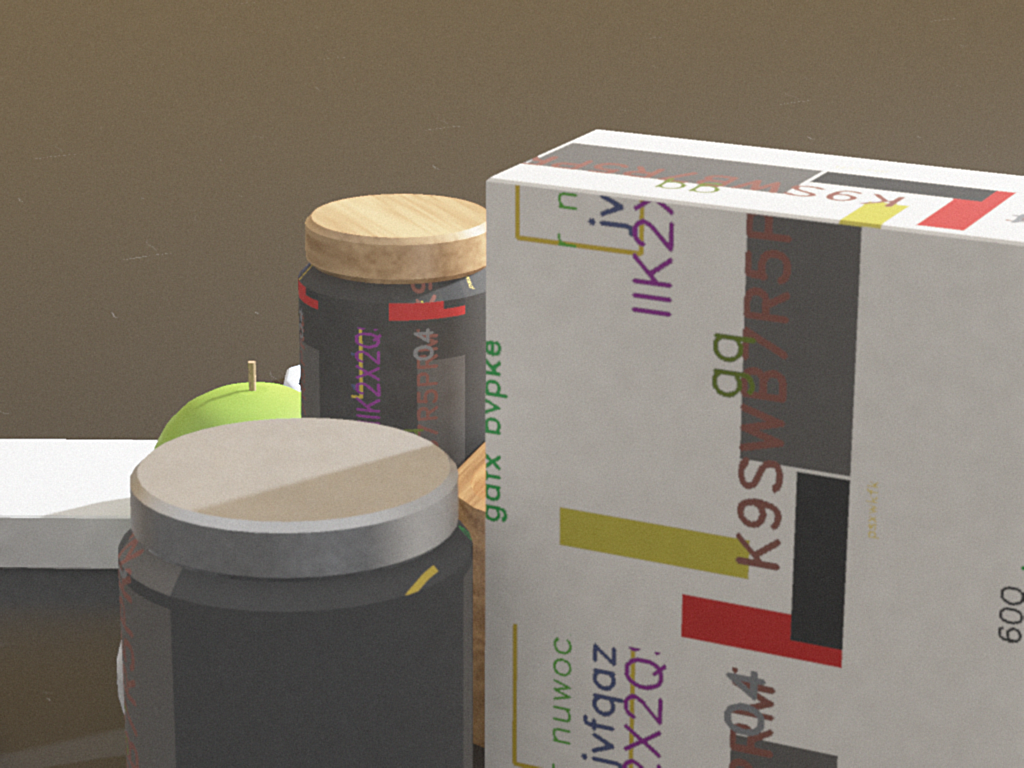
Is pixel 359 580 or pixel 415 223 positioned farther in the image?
pixel 415 223

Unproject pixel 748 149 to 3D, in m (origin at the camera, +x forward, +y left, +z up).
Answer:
(0.662, -0.058, 0.058)

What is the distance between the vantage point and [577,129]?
64.93 inches

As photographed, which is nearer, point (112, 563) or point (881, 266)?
point (881, 266)

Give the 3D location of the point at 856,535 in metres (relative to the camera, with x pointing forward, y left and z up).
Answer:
(0.613, -0.078, -0.034)

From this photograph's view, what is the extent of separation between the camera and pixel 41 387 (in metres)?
1.151

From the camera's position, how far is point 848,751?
62.9 centimetres

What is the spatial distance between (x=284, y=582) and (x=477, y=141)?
101.2 cm

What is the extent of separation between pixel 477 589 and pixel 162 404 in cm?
36.0

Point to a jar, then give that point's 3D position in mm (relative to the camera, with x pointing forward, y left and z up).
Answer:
[297,601], at (621, 49, -50)

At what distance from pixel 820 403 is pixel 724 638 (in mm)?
65

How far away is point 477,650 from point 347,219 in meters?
0.147

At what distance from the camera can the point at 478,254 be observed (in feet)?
2.785

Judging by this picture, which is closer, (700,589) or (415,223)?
(700,589)

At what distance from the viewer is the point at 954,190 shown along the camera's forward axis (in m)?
0.622

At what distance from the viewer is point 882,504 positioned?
0.608 meters

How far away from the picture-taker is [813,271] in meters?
0.600

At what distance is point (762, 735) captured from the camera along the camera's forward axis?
0.639 metres
